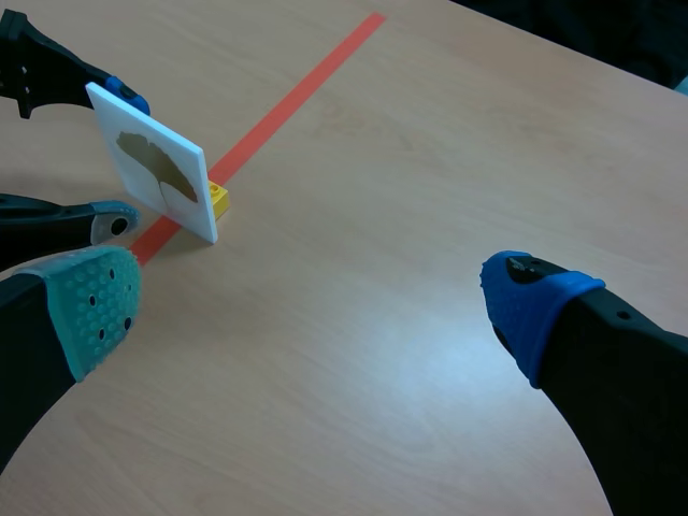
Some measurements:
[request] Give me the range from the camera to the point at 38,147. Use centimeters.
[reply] The point at 38,147 sits about 36.0 centimeters away.
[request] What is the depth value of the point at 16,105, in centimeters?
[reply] I'd say 37.9 centimeters.
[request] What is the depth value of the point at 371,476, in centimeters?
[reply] It's roughly 26.4 centimeters from the lens.
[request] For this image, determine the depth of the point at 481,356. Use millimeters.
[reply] 315 millimeters, roughly.
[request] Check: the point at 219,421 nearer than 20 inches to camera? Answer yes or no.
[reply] yes
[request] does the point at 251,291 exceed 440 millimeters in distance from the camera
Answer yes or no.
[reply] no
